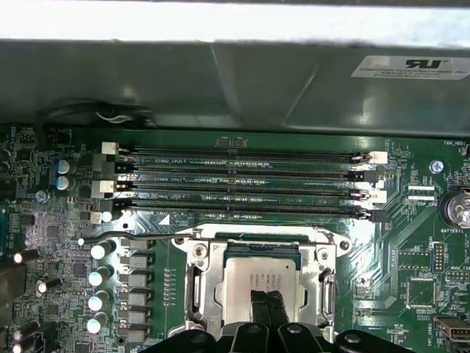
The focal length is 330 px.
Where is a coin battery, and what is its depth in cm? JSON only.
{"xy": [462, 208], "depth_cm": 18.2}
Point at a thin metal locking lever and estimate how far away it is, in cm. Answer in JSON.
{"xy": [136, 237], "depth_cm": 18.5}
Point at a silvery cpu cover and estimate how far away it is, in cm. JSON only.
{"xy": [202, 284], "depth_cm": 18.2}
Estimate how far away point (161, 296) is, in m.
0.189
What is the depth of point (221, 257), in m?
0.181
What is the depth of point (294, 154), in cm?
18.9
